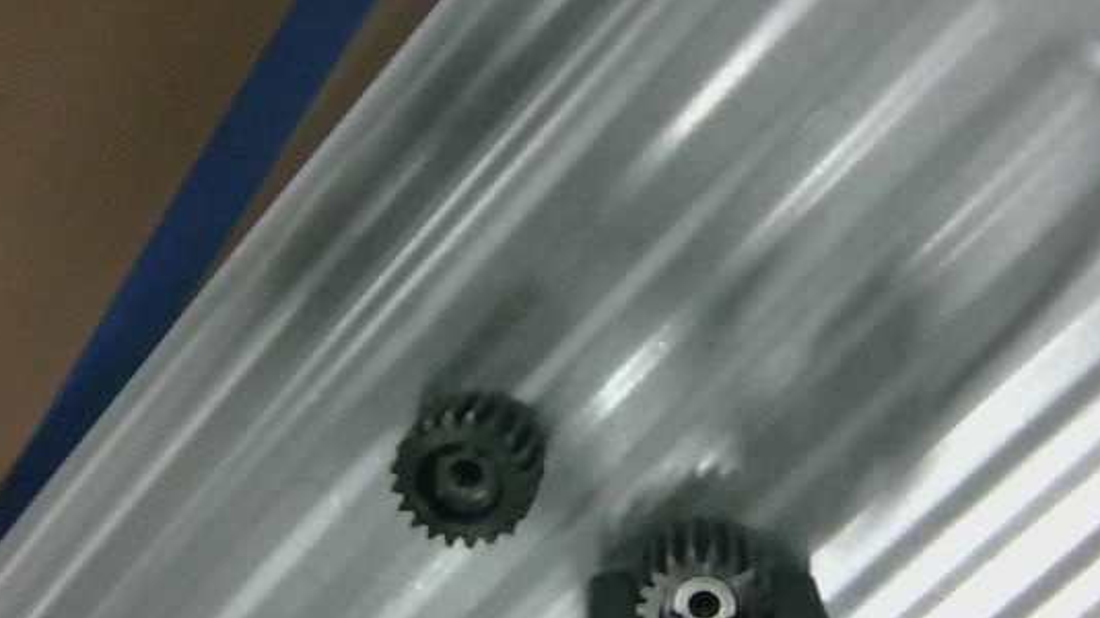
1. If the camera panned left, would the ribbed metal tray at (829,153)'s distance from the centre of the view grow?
yes
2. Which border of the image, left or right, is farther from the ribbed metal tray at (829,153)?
left
